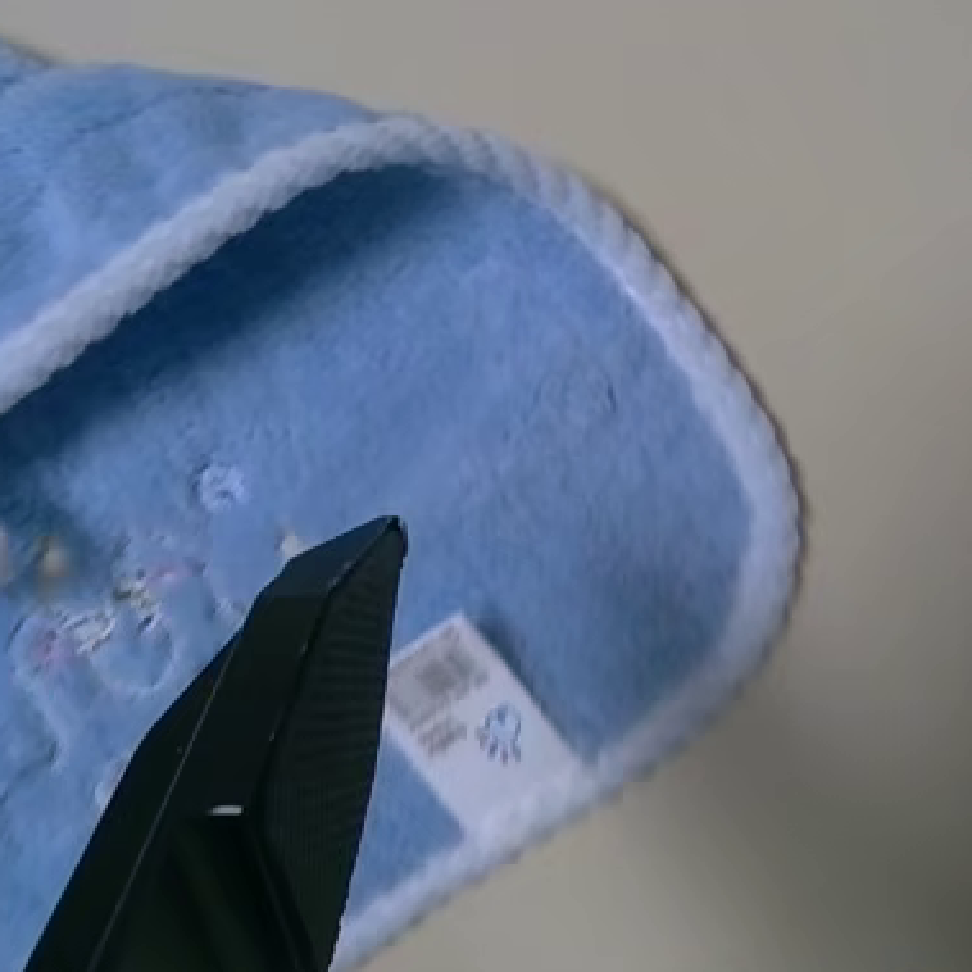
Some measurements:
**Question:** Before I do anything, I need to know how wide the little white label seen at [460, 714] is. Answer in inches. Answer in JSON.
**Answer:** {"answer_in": 0.9}

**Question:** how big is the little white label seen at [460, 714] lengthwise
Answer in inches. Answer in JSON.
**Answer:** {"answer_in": 1.3}

